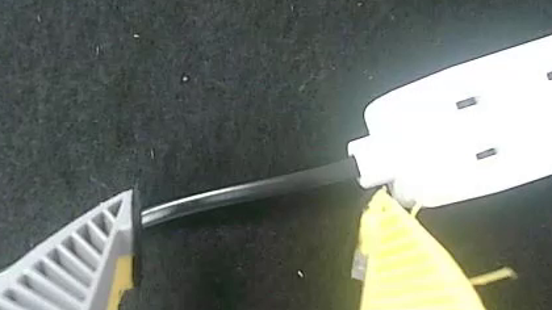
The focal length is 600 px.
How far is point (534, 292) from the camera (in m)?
0.146
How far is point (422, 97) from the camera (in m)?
0.137
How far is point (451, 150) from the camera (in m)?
0.135
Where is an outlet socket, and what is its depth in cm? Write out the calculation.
Location: (489, 117)
Edges: (459, 64), (502, 191)
Apparent size = √((502 - 459)² + (191 - 64)²) = 134 px
True size ≈ 3.0 cm
Distance = focal length × true size / apparent size = 600 × 3.0 / 134 = 13.4 cm
